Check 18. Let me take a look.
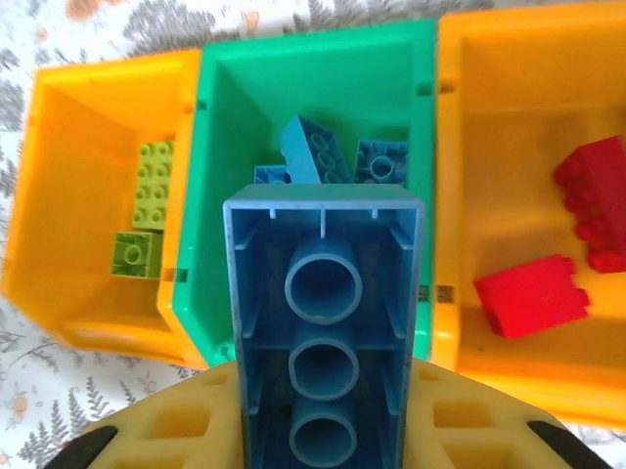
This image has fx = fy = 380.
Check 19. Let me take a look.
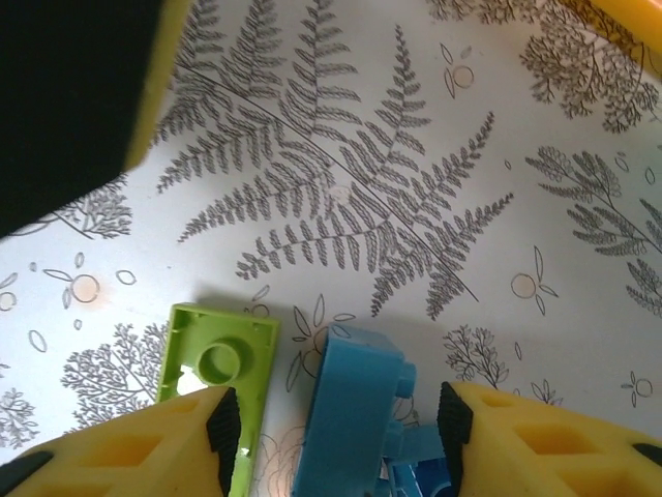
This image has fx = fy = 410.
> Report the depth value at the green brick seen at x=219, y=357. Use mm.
122
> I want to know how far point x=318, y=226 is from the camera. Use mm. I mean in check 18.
75
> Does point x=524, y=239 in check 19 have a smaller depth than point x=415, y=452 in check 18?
no
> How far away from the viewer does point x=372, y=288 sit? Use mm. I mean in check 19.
133
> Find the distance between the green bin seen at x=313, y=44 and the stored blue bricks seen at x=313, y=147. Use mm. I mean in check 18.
57
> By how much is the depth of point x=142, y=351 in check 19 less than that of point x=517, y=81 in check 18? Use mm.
66
